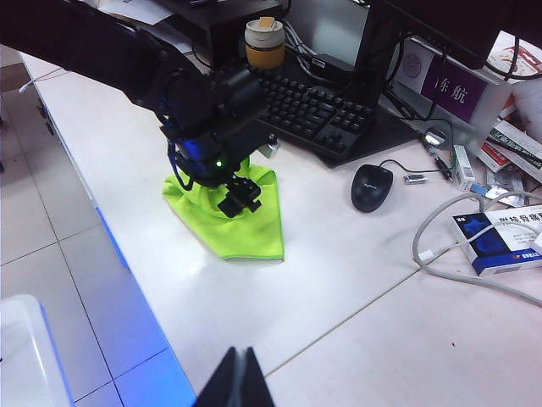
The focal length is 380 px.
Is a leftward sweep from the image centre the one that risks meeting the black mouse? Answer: no
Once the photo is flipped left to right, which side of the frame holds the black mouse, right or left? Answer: left
